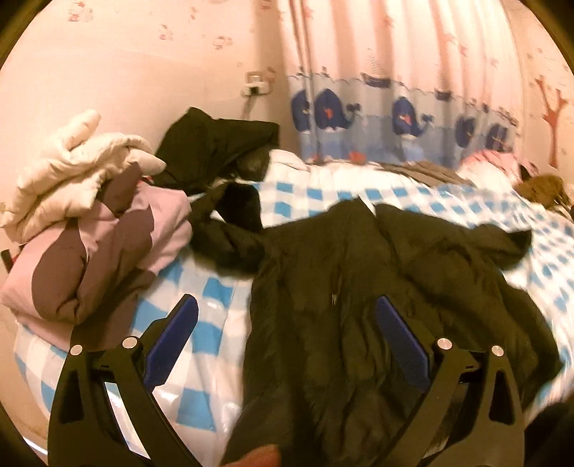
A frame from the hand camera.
Input: Depth of pixel (466, 278) from the viewer?
A) 30 centimeters
B) 11 centimeters
C) 7 centimeters
D) 18 centimeters
Output: A
Input: Between pixel (454, 154) and pixel (466, 278), how far is it?
A) 103 centimeters
B) 71 centimeters
Output: A
Input: Along the viewing direction, how far away is pixel (300, 100)?
A) 88 centimeters
B) 162 centimeters
Output: A
Input: Give me the range from the camera to pixel (367, 102).
A) 137 centimeters
B) 57 centimeters
C) 89 centimeters
Output: C
Input: How far away from the viewer does pixel (423, 157) sit?
A) 206 centimeters
B) 96 centimeters
C) 444 centimeters
D) 954 centimeters
Output: B
Input: How far apart are pixel (300, 100) and pixel (211, 405) in real space, point to point?
A) 108 centimeters
B) 195 centimeters
C) 351 centimeters
D) 634 centimeters
Output: A
